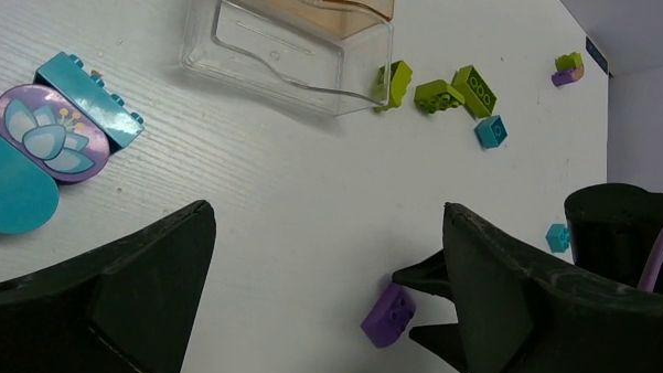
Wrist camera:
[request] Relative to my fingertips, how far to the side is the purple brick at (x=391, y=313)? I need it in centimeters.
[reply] 5.2 cm to the right or so.
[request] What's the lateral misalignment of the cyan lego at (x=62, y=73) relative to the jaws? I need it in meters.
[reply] Just about 0.160 m to the left.
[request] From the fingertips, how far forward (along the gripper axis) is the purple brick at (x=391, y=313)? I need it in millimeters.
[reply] About 70 mm along the axis.
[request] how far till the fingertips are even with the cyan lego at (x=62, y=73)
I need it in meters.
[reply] Approximately 0.117 m.
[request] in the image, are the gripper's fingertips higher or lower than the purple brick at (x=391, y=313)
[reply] The gripper's fingertips are higher in the image.
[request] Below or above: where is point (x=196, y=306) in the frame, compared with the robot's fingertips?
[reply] Point (x=196, y=306) appears below the robot's fingertips in the frame.
